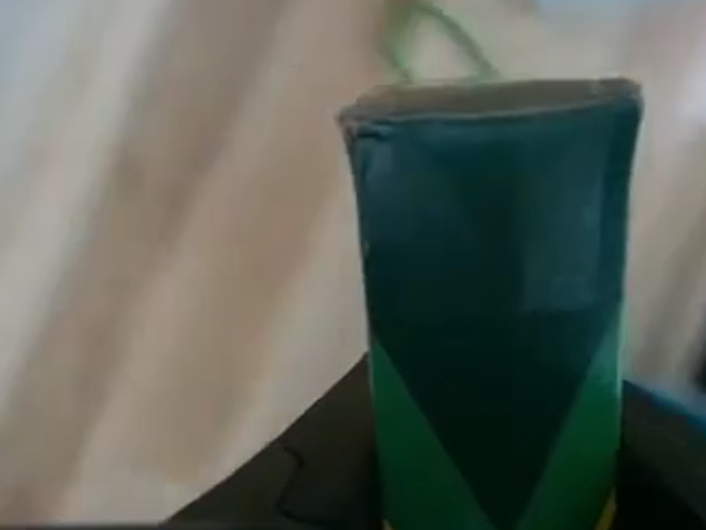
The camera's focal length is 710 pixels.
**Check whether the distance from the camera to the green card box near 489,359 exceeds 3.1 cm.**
Yes.

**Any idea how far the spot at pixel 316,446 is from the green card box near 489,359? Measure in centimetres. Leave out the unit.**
2.0

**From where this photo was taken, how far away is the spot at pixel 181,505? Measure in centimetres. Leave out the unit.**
25.8

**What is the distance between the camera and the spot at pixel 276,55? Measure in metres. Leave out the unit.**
0.237

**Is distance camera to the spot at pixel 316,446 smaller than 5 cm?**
No.

